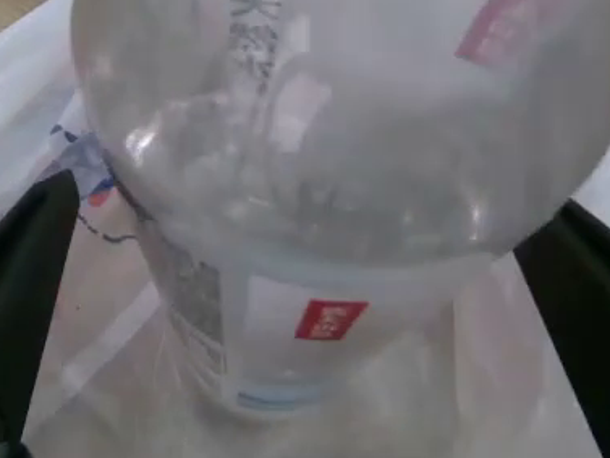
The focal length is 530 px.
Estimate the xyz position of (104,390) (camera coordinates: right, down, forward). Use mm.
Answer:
(-72, 58, 184)

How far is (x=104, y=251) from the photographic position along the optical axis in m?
0.207

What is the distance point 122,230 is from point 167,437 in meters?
0.083

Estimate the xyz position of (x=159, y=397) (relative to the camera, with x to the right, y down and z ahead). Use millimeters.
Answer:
(-53, 60, 187)

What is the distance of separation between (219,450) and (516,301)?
128 mm

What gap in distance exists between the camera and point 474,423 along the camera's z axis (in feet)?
0.641

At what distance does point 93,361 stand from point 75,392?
12mm

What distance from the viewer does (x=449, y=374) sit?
0.202m

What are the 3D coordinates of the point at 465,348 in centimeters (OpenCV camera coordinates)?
(5.9, 4.5, 20.7)

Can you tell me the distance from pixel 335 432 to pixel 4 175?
0.165 metres

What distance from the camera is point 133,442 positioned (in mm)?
179

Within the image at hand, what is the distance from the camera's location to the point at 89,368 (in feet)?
0.612

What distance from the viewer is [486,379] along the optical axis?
0.667ft

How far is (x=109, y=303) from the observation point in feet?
0.652

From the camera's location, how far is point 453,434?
192 millimetres

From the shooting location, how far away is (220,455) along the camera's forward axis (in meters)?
0.182

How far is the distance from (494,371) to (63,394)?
157mm
